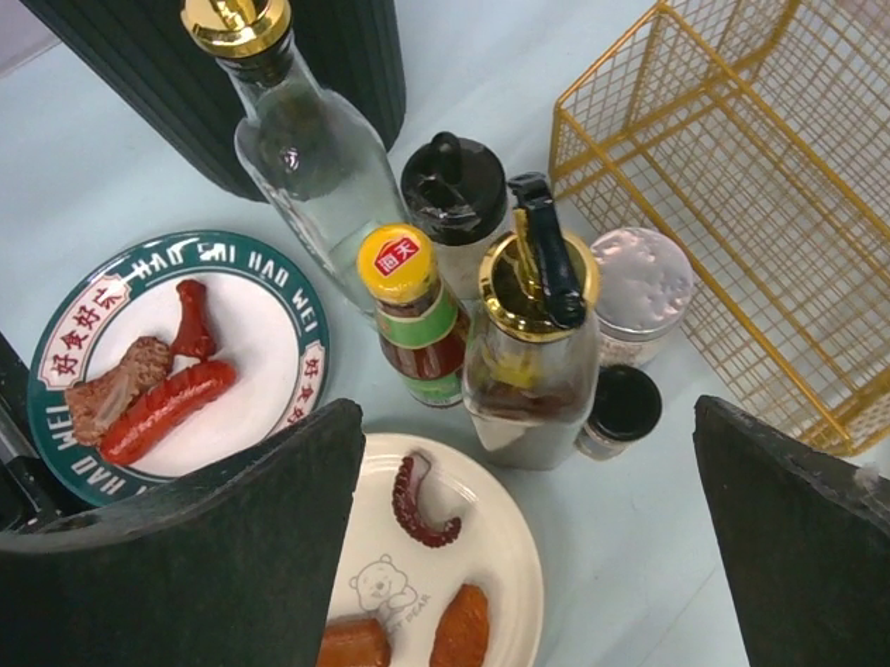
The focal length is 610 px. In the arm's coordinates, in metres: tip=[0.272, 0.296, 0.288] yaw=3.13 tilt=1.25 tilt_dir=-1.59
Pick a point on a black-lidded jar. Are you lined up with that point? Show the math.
Black-lidded jar: at (451, 179)
Where the gripper would land if it went straight down: (526, 513)
Offset right in the image: about -0.044 m
Offset up in the image: about 0.175 m
Image right, in the arm's axes = (cos(yaw), sin(yaw)) = (cos(3.13), sin(3.13)) = (-1.000, 0.012)
Image up, in the arm's axes = (-sin(yaw), cos(yaw)) = (-0.012, -1.000)
Move = offset right * image right + offset up * image up = -0.044 * (-1.000, 0.012) + 0.175 * (-0.012, -1.000) = (0.042, -0.176) m
New position = tip + move = (0.272, 0.296) + (0.042, -0.176) = (0.314, 0.120) m
Length of the move = sqrt(0.042^2 + (-0.176)^2) = 0.181 m
Lined up (within 0.02 m)? 0.181 >= 0.02, so no
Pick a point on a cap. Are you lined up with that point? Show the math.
Cap: at (397, 263)
Where the gripper would land if it went straight down: (526, 513)
Offset right in the image: about -0.054 m
Offset up in the image: about 0.082 m
Image right, in the arm's axes = (cos(yaw), sin(yaw)) = (cos(3.13), sin(3.13)) = (-1.000, 0.012)
Image up, in the arm's axes = (-sin(yaw), cos(yaw)) = (-0.012, -1.000)
Move = offset right * image right + offset up * image up = -0.054 * (-1.000, 0.012) + 0.082 * (-0.012, -1.000) = (0.053, -0.083) m
New position = tip + move = (0.272, 0.296) + (0.053, -0.083) = (0.325, 0.213) m
Length of the move = sqrt(0.053^2 + (-0.083)^2) = 0.098 m
Lined up (within 0.02 m)? 0.098 >= 0.02, so no
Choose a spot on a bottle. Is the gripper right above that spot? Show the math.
Bottle: at (306, 140)
Where the gripper would land if it went straight down: (526, 513)
Offset right in the image: about -0.093 m
Offset up in the image: about 0.131 m
Image right, in the arm's axes = (cos(yaw), sin(yaw)) = (cos(3.13), sin(3.13)) = (-1.000, 0.012)
Image up, in the arm's axes = (-sin(yaw), cos(yaw)) = (-0.012, -1.000)
Move = offset right * image right + offset up * image up = -0.093 * (-1.000, 0.012) + 0.131 * (-0.012, -1.000) = (0.091, -0.132) m
New position = tip + move = (0.272, 0.296) + (0.091, -0.132) = (0.363, 0.164) m
Length of the move = sqrt(0.091^2 + (-0.132)^2) = 0.160 m
Lined up (within 0.02 m)? 0.160 >= 0.02, so no
